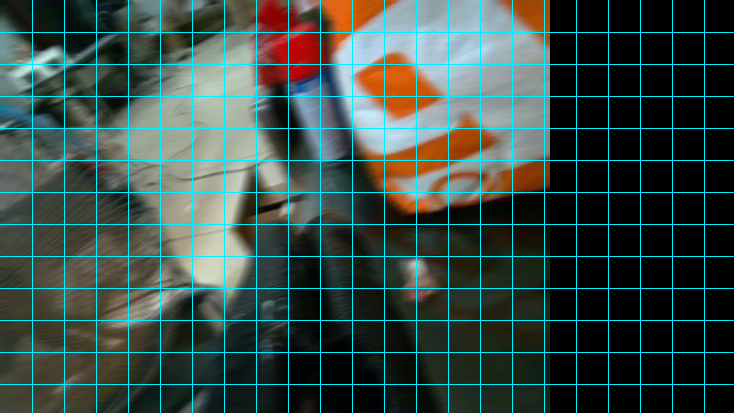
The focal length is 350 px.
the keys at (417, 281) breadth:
2.3 centimeters
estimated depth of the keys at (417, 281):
32.1 centimeters
